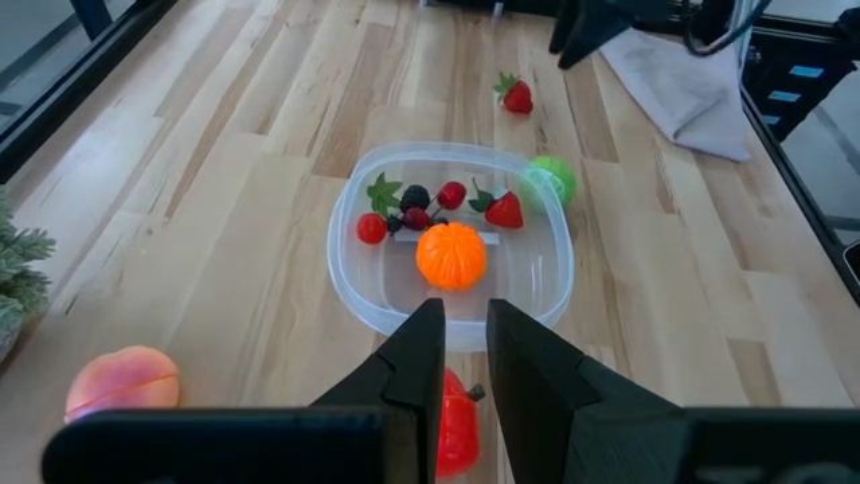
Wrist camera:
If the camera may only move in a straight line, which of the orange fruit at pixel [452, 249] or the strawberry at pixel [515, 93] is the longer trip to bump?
the strawberry
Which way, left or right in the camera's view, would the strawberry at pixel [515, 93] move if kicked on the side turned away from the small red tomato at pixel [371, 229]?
left
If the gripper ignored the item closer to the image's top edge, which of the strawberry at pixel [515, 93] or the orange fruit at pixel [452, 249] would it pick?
the orange fruit
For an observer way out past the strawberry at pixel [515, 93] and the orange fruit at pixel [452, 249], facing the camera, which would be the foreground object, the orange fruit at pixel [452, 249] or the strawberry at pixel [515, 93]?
the strawberry
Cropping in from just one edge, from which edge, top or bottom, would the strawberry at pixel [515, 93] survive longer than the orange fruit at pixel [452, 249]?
bottom
